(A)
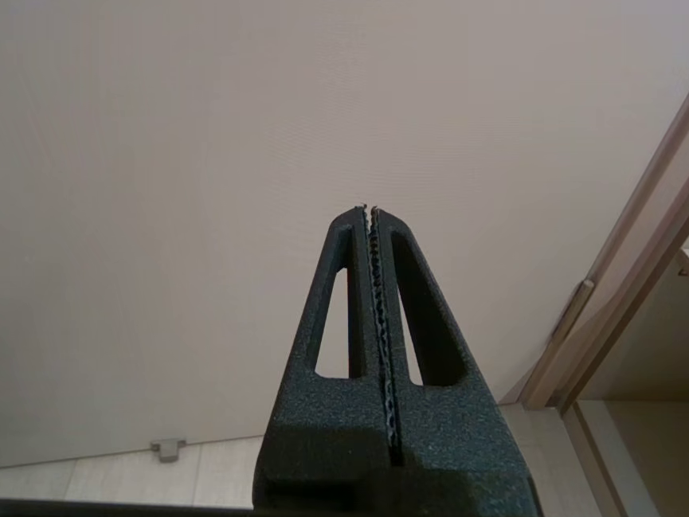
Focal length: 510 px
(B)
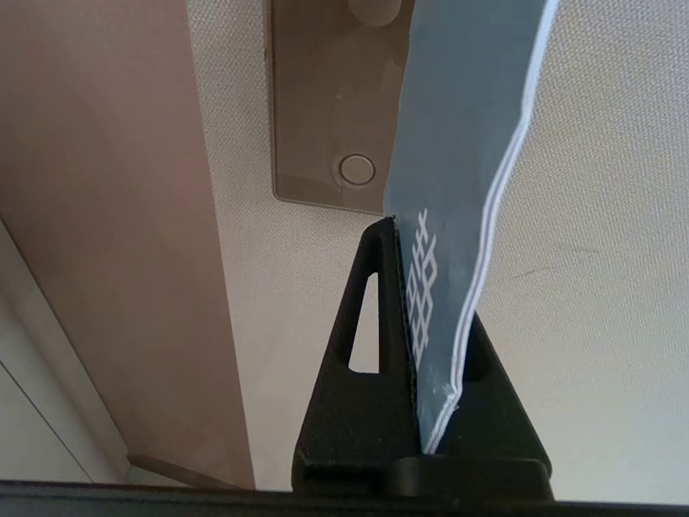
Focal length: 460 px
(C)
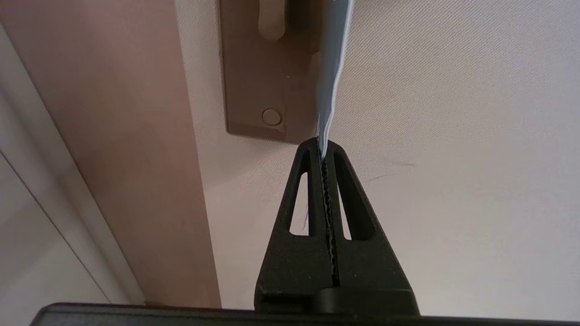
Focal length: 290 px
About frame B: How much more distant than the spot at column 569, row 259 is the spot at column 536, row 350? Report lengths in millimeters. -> about 46 mm
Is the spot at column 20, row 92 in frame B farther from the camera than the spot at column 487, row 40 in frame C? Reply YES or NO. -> YES
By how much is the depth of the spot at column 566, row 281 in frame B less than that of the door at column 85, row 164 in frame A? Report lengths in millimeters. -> 238 mm
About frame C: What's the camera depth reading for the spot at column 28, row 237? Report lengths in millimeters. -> about 447 mm
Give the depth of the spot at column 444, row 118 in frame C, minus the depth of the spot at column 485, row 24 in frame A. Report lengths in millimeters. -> -248 mm
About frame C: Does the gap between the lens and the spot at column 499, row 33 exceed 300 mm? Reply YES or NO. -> NO
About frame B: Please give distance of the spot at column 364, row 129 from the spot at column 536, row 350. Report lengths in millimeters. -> about 157 mm
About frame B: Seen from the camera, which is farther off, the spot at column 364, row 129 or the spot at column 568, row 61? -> the spot at column 364, row 129
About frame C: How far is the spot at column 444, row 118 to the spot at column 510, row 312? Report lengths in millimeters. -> about 253 mm
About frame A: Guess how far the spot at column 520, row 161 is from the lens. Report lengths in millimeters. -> about 532 mm
